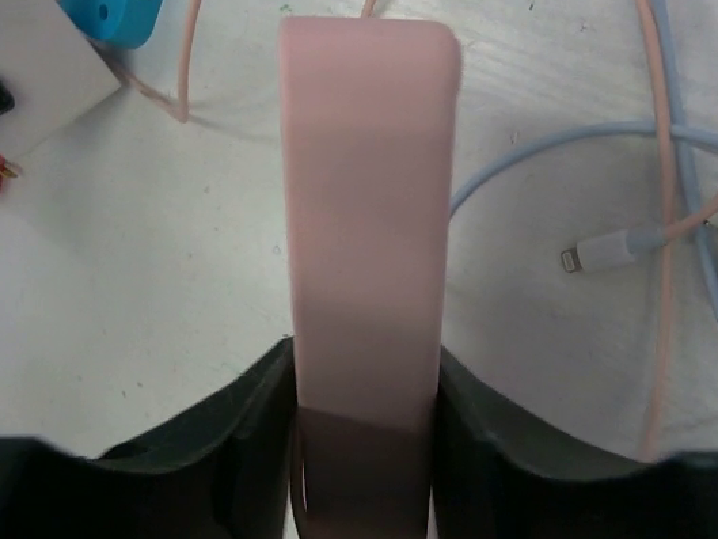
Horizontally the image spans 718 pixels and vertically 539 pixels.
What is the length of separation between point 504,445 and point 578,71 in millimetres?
117

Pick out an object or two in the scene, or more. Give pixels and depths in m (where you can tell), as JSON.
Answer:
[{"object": "pink socket strip", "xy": [367, 156], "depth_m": 0.090}, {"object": "light-blue cable", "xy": [551, 141]}, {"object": "white plug", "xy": [14, 54], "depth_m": 0.196}]

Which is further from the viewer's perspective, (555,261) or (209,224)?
(209,224)

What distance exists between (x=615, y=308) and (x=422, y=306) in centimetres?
8.4

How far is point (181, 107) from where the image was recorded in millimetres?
223

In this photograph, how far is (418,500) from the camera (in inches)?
4.45

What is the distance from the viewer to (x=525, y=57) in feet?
0.51

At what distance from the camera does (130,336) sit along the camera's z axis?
0.26 meters

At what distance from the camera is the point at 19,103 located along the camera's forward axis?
20.7 cm

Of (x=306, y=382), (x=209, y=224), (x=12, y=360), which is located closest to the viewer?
(x=306, y=382)

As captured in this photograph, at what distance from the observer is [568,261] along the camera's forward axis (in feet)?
0.52

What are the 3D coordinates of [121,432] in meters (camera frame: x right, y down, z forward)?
(-0.127, 0.087, 0.281)

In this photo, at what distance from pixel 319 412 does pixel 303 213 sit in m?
0.04

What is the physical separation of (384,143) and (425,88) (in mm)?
11

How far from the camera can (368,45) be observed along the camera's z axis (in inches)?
3.31

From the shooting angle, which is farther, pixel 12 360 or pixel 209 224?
pixel 12 360

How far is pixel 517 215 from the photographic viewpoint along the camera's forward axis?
164 mm

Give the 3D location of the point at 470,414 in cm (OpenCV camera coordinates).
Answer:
(1.9, 2.5, 8.9)
